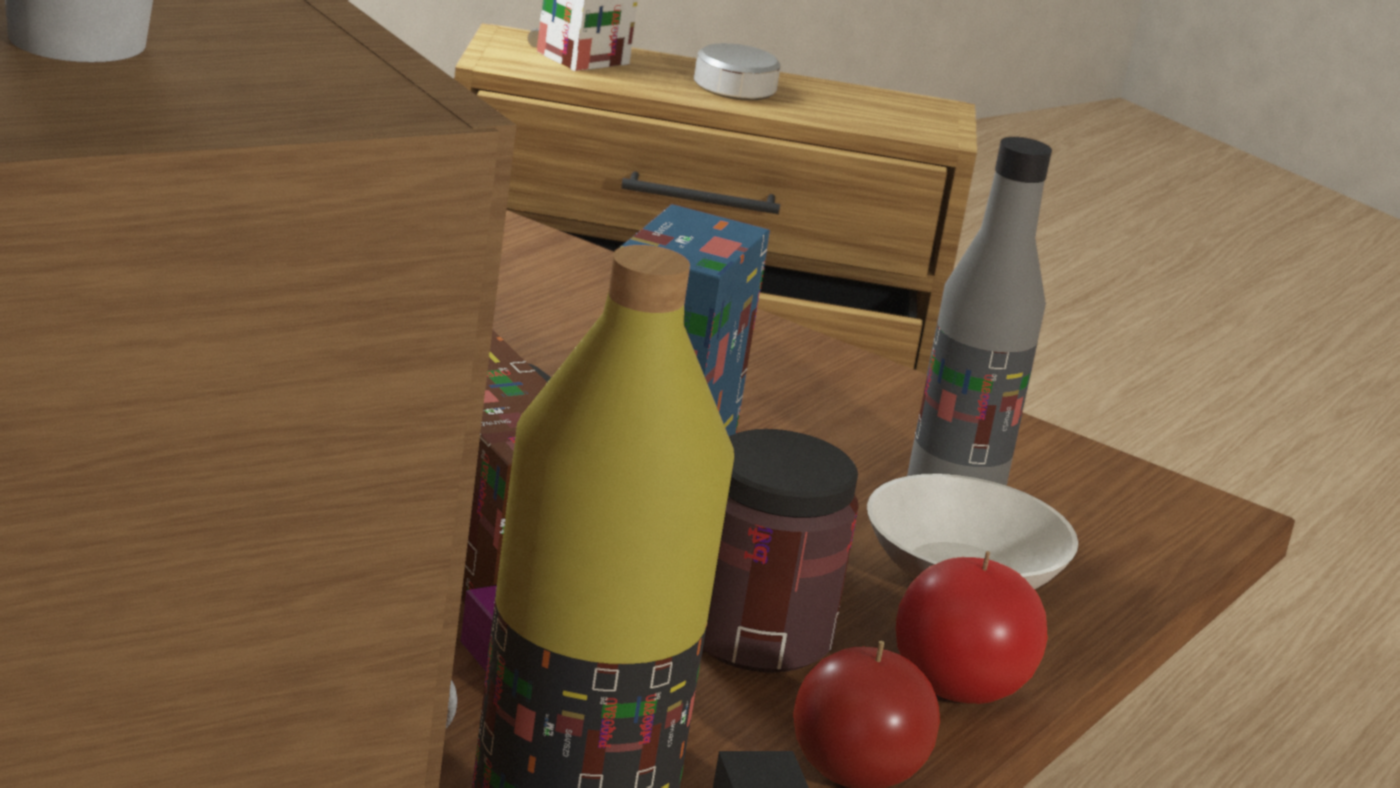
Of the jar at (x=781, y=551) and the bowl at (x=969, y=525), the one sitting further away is the bowl.
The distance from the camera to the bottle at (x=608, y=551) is 1.0 meters.
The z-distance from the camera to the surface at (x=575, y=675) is 1.0 meters.
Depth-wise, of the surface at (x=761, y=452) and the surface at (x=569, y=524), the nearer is the surface at (x=569, y=524).
